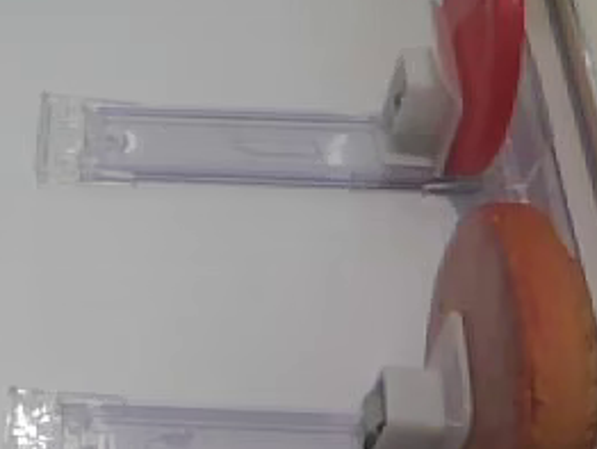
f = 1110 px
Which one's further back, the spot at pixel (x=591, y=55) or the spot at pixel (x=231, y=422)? spot at pixel (x=591, y=55)
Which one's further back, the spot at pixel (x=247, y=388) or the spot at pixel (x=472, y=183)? spot at pixel (x=472, y=183)
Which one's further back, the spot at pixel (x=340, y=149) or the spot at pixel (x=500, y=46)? spot at pixel (x=340, y=149)
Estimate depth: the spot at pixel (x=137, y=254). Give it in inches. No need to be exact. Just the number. 14
